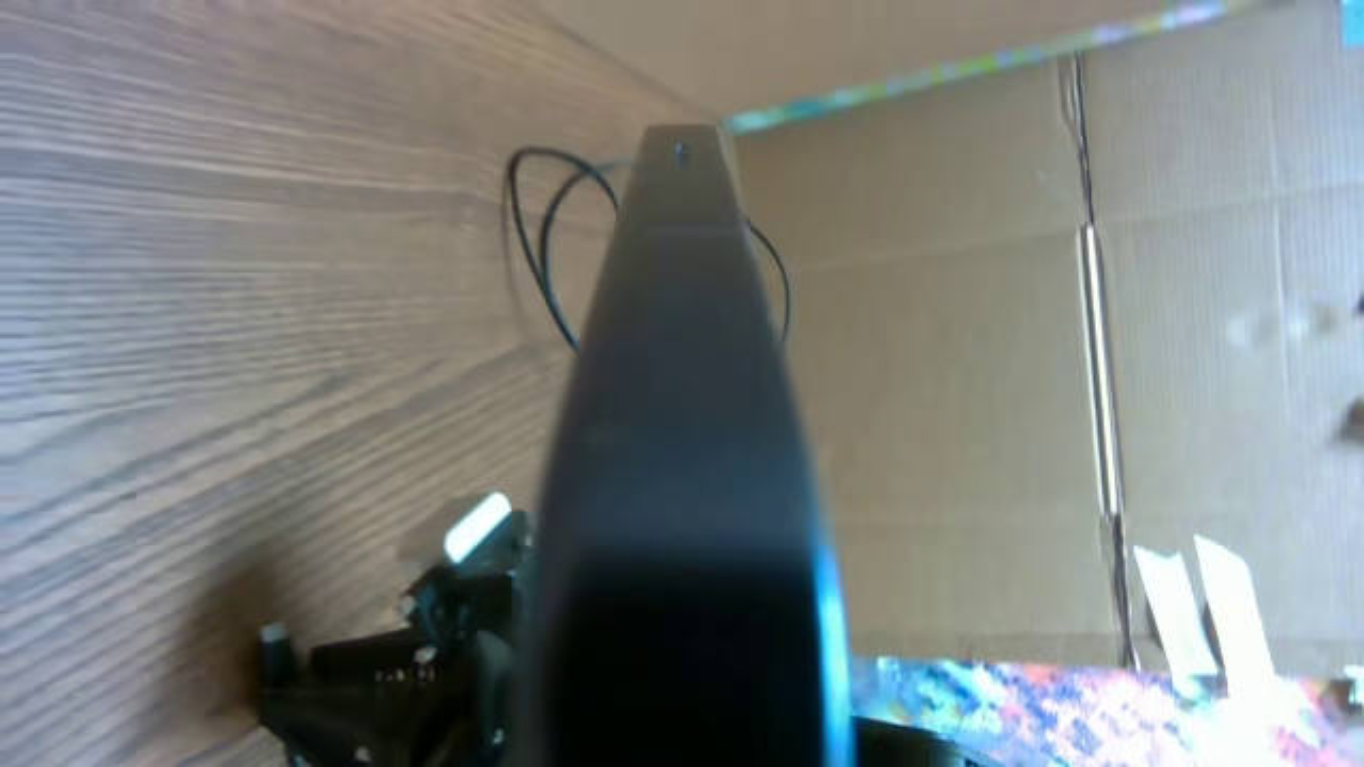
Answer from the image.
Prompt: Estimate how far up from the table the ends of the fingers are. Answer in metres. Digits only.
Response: 0.246

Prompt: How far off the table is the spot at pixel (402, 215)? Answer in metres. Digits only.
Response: 0.000

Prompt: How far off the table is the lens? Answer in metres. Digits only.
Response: 0.288

